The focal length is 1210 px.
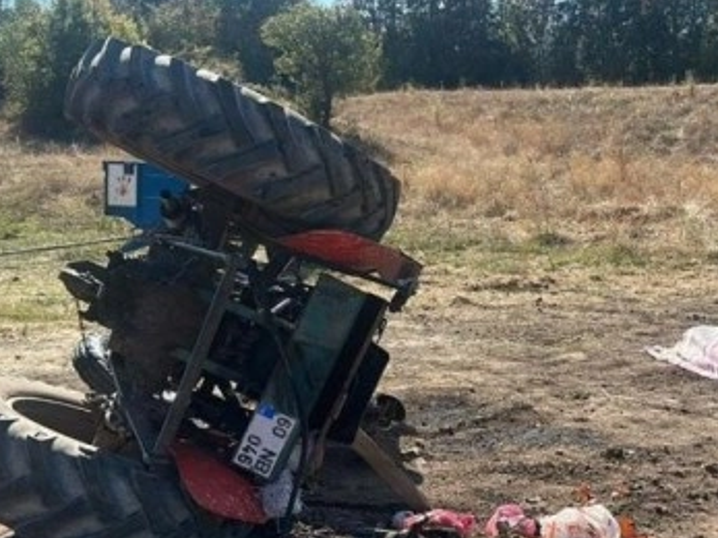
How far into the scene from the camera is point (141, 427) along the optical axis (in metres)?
4.52

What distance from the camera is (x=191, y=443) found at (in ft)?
15.3

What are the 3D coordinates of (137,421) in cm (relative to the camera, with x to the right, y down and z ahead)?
(-82, 57, 454)

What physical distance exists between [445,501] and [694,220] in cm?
1167

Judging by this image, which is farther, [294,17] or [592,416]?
[294,17]

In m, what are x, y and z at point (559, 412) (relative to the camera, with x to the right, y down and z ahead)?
(1.18, 0.84, 7.02)

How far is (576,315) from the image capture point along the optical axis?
1050cm

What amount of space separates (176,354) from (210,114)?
93 cm

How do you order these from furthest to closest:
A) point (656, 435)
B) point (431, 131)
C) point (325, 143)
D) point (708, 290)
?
point (431, 131)
point (708, 290)
point (656, 435)
point (325, 143)

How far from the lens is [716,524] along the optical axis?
5.19 m

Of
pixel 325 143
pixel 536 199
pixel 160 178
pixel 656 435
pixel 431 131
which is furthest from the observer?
pixel 431 131

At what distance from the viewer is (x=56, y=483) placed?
4.08 meters

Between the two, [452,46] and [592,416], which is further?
[452,46]

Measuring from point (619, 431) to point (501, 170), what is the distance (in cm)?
1540

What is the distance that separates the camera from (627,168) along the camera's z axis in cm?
2111

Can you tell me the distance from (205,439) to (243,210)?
98cm

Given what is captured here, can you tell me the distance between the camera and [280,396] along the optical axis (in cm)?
436

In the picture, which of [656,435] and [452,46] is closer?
[656,435]

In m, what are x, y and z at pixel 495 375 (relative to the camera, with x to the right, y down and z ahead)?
(0.91, 0.71, 8.02)

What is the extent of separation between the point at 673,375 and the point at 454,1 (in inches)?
2278

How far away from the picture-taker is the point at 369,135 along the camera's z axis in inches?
1244

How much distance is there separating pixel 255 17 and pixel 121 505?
6495cm

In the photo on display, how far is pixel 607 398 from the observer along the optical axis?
7.41 metres
